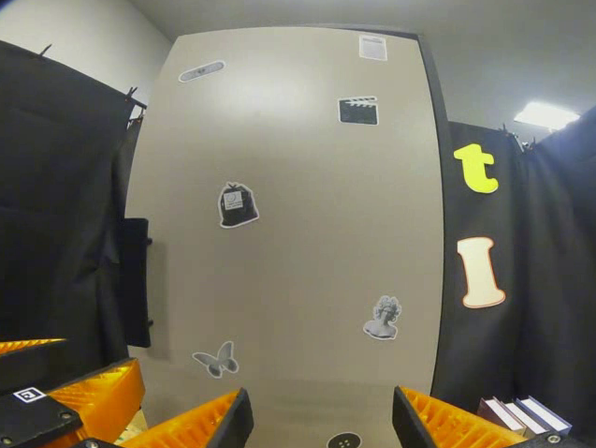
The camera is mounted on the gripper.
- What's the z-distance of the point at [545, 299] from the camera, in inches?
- About 27.1 in
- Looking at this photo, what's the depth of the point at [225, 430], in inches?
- About 3.6 in
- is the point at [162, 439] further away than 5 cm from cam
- Yes
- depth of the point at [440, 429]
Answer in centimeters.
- About 8.0 cm
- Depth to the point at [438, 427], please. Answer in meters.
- About 0.082 m
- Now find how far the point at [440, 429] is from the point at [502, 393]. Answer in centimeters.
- About 107.1 cm
